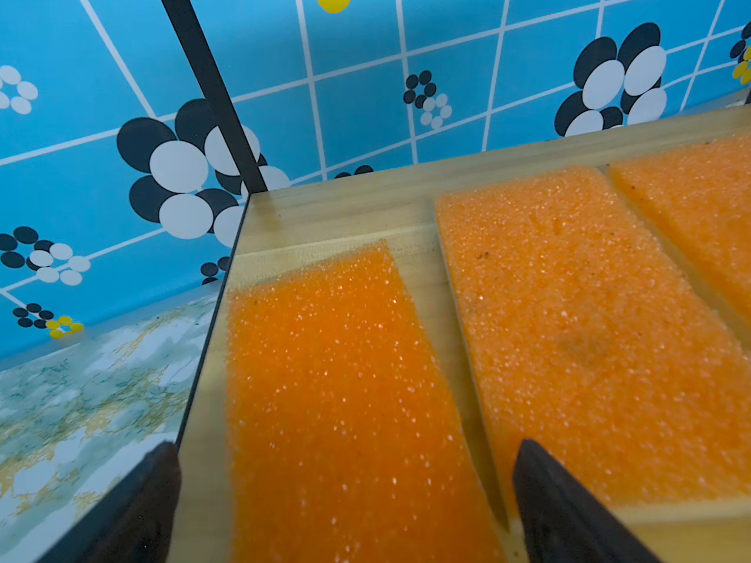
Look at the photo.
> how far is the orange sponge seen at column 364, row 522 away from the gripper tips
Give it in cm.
approx 1.6 cm
